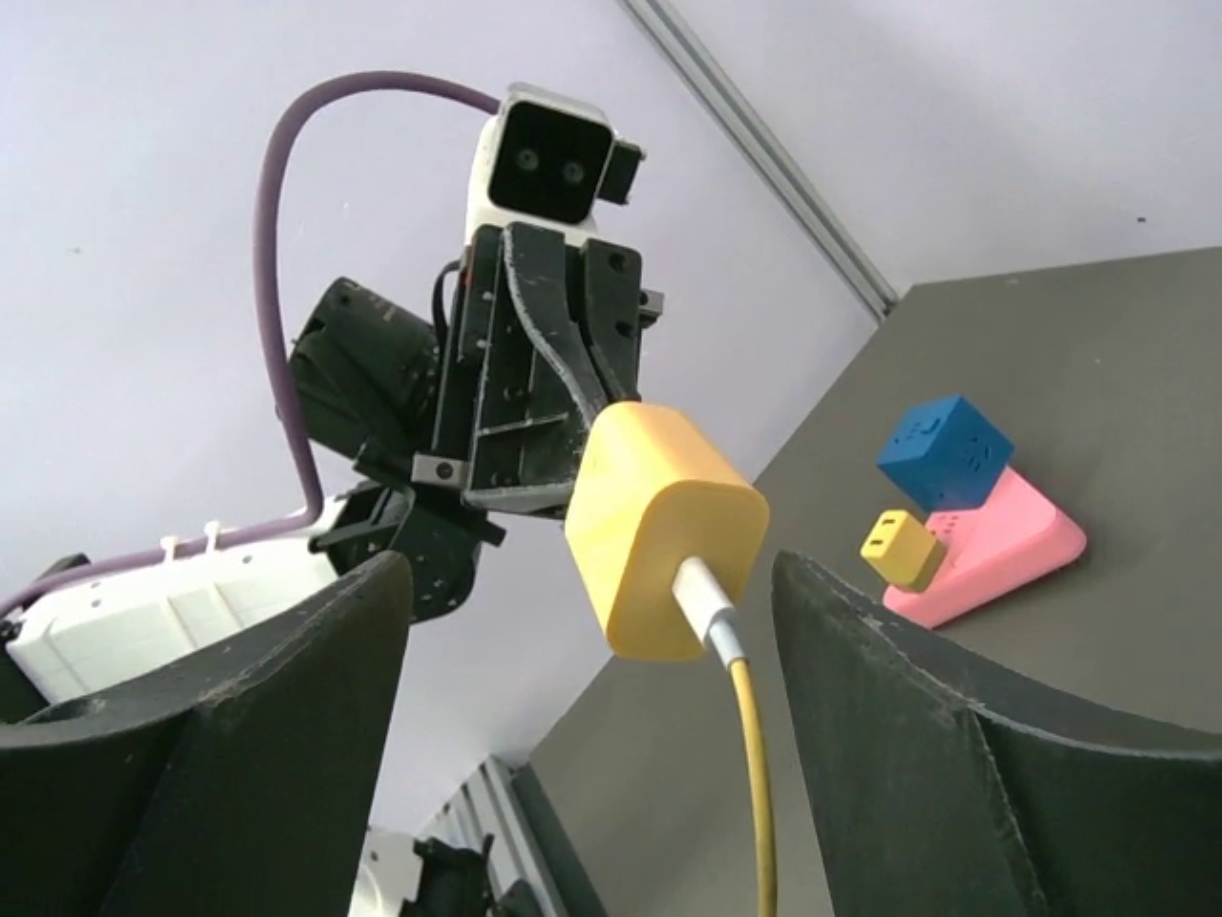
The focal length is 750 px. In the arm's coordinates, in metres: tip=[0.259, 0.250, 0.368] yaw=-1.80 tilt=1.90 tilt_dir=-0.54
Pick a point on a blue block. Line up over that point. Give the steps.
Blue block: pixel (944, 457)
Where the gripper would land: (618, 591)
Gap right in the picture ≈ 0.095 m
Gap up in the picture ≈ 0.348 m
Picture right, in the arm's axes = (cos(yaw), sin(yaw)) = (cos(-1.80), sin(-1.80)) = (-0.227, -0.974)
Picture up, in the arm's axes = (-sin(yaw), cos(yaw)) = (0.974, -0.227)
Move = gap right × picture right + gap up × picture up = 0.095 × (-0.227, -0.974) + 0.348 × (0.974, -0.227) = (0.317, -0.172) m
Target = tip + move = (0.259, 0.250) + (0.317, -0.172) = (0.576, 0.078) m
Length of the move = √(0.317² + (-0.172)²) = 0.361 m
Lined up before moving (within 0.02 m)? 0.361 ≥ 0.02, so no
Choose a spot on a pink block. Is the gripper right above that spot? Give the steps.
Pink block: pixel (1016, 539)
Where the gripper would land: (618, 591)
Gap right in the picture ≈ 0.095 m
Gap up in the picture ≈ 0.284 m
Picture right, in the arm's axes = (cos(yaw), sin(yaw)) = (cos(-1.80), sin(-1.80)) = (-0.227, -0.974)
Picture up, in the arm's axes = (-sin(yaw), cos(yaw)) = (0.974, -0.227)
Move = gap right × picture right + gap up × picture up = 0.095 × (-0.227, -0.974) + 0.284 × (0.974, -0.227) = (0.255, -0.157) m
Target = tip + move = (0.259, 0.250) + (0.255, -0.157) = (0.514, 0.093) m
Length of the move = √(0.255² + (-0.157)²) = 0.299 m
Lined up (within 0.02 m)? 0.299 ≥ 0.02, so no
